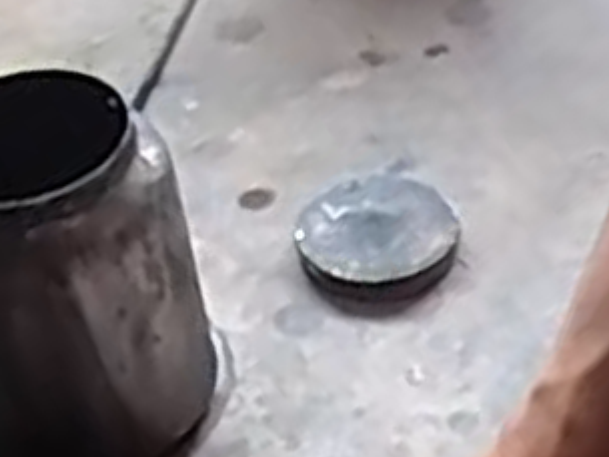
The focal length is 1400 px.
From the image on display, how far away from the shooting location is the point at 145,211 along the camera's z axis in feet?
1.731

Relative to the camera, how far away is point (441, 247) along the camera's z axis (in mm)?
650

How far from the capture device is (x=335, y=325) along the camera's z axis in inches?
25.08

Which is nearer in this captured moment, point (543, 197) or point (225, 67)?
point (543, 197)

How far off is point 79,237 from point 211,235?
0.593ft

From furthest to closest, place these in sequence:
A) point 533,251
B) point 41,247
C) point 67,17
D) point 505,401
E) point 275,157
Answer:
point 67,17 > point 275,157 > point 533,251 > point 505,401 > point 41,247

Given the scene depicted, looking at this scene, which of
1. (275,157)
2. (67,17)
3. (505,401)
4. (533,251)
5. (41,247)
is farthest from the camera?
(67,17)

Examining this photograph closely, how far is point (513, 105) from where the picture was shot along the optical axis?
0.753 meters

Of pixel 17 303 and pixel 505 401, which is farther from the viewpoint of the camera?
pixel 505 401

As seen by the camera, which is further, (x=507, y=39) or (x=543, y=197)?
(x=507, y=39)

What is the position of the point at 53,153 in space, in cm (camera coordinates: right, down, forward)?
(-8.9, -2.7, 52.2)

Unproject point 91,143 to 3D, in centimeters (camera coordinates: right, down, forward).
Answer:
(-7.6, -3.1, 52.3)

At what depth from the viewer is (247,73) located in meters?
0.793

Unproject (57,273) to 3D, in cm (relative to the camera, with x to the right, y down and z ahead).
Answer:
(-8.7, 1.6, 51.9)

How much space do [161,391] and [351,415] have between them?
8.1 centimetres

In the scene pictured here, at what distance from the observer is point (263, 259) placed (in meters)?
0.673

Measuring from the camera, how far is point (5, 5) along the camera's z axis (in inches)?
34.00

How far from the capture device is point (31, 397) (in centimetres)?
55.7

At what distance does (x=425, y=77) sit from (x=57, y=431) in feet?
1.021

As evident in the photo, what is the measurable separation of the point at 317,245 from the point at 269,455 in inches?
4.42

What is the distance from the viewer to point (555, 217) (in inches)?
26.73

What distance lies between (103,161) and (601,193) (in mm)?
284

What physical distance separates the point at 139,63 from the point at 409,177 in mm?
182
